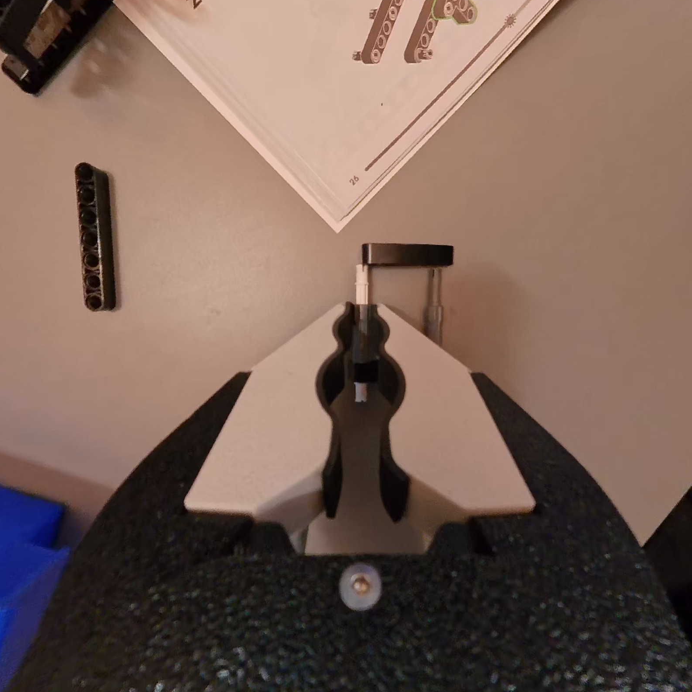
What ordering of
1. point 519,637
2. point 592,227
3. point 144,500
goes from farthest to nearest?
1. point 592,227
2. point 144,500
3. point 519,637

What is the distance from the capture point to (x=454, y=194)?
14.7 cm

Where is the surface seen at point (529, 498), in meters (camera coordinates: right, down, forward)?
(0.035, 0.028, 0.064)

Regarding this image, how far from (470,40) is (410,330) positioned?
119 millimetres

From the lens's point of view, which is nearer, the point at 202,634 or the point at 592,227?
the point at 202,634

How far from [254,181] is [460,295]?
0.099 m

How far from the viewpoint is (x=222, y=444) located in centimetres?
7.8

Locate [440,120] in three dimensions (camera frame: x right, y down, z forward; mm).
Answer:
(40, -93, 142)

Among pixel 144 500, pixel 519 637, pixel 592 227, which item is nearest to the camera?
pixel 519 637

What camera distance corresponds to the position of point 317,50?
0.449ft

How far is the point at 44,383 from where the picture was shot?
0.156 m

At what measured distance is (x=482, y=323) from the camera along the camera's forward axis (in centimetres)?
15.6

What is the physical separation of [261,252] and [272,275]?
0.010m

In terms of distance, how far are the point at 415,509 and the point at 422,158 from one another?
0.135 metres

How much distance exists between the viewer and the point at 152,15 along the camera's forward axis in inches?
5.32

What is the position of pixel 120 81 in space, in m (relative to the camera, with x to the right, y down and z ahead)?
(-0.086, -0.102, 0.139)

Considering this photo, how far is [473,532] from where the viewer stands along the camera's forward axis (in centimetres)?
6.1

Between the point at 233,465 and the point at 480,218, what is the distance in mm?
137

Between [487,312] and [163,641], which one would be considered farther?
[487,312]

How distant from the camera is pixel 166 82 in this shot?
139 millimetres

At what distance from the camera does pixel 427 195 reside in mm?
147

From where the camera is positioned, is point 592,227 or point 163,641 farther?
point 592,227

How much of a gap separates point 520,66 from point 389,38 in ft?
0.180
